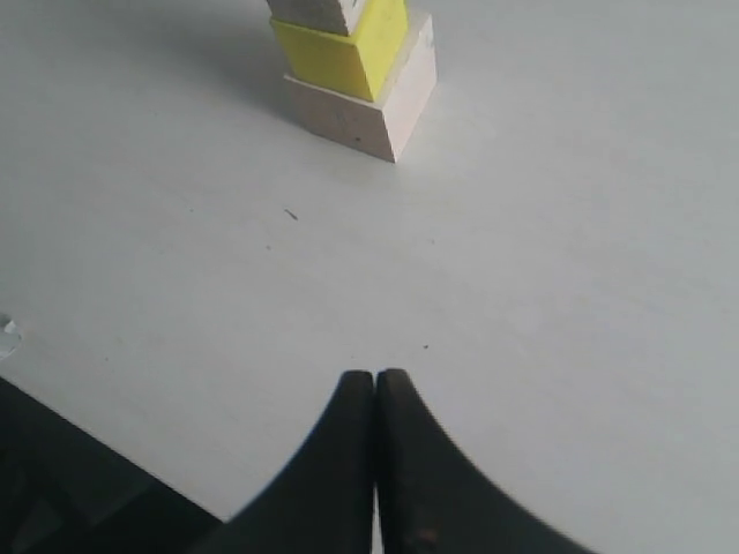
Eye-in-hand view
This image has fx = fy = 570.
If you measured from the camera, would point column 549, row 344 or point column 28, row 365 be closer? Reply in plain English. Point column 549, row 344, it seems.
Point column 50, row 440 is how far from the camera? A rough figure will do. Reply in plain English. 44 centimeters.
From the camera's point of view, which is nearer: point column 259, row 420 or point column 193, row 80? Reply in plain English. It looks like point column 259, row 420 is nearer.
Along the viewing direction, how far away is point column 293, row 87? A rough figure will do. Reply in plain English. Somewhere near 41 centimeters.
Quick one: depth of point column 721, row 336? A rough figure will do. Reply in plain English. That's 37 centimeters.
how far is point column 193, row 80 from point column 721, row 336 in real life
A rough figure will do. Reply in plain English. 46 centimeters
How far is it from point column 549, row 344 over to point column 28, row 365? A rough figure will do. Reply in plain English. Roughly 40 centimeters in a straight line.
